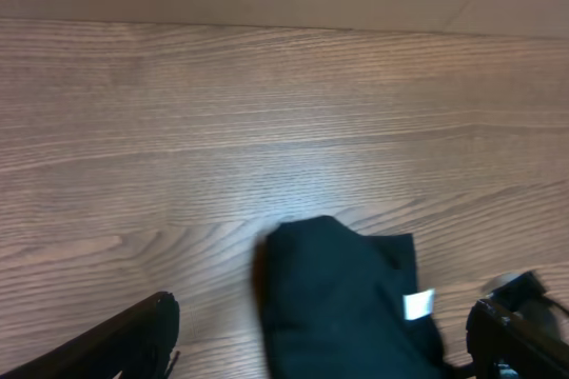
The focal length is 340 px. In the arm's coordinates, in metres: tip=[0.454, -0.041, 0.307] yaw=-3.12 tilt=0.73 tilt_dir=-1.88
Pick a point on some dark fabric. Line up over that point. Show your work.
Dark fabric: pixel (339, 335)
Spot straight below the gripper: (246, 277)
Offset right in the picture ~ 0.085 m
Offset up in the picture ~ -0.051 m
Picture right, in the arm's axes = (cos(yaw), sin(yaw)) = (cos(-3.12), sin(-3.12)) = (-1.000, -0.022)
Picture up, in the arm's axes = (-sin(yaw), cos(yaw)) = (0.022, -1.000)
Move = offset right * picture right + offset up * picture up = 0.085 * (-1.000, -0.022) + (-0.051) * (0.022, -1.000) = (-0.086, 0.049) m
New position = tip + move = (0.454, -0.041) + (-0.086, 0.049) = (0.368, 0.008) m
Distance to move = sqrt((-0.086)**2 + 0.049**2) = 0.099 m
Lined up before moving (within 0.02 m)? 0.099 >= 0.02, so no
